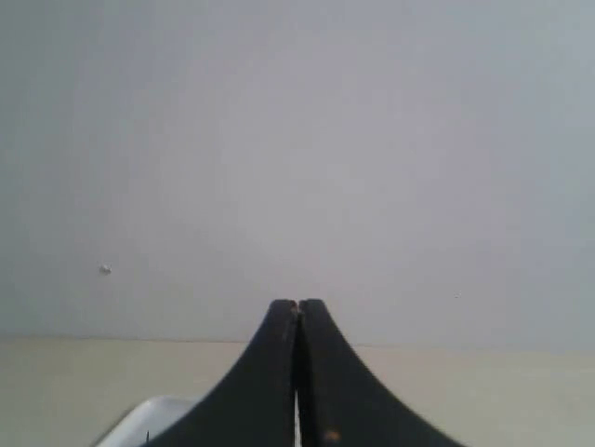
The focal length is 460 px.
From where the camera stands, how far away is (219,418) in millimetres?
67

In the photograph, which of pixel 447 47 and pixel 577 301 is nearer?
pixel 447 47

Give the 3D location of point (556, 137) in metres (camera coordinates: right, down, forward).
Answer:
(0.313, -0.083, 0.556)

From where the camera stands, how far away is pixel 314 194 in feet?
2.079

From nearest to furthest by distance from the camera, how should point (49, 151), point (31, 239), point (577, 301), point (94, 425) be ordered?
point (94, 425) < point (577, 301) < point (49, 151) < point (31, 239)

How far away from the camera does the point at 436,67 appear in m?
0.561

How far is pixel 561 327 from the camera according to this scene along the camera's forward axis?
623mm

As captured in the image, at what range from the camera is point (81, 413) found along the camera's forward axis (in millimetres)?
561

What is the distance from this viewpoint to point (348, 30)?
0.568 metres

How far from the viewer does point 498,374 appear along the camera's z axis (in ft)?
1.965

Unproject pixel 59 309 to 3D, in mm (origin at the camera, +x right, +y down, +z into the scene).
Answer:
(-390, 170, 761)

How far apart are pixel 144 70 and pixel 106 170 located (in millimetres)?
159

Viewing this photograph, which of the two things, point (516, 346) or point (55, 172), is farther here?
point (55, 172)

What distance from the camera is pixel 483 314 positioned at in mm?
636

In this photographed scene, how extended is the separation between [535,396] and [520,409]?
36 mm

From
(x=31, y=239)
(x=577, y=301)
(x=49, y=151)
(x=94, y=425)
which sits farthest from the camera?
(x=31, y=239)

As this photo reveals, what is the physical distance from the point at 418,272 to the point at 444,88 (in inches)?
9.72

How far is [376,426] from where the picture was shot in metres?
0.065

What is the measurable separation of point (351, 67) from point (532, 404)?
455 mm

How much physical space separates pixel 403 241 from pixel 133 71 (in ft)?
1.431

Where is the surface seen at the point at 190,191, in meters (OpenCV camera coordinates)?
(-0.153, -0.021, 0.665)

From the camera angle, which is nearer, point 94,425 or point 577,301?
point 94,425

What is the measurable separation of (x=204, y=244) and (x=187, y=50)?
0.273 m
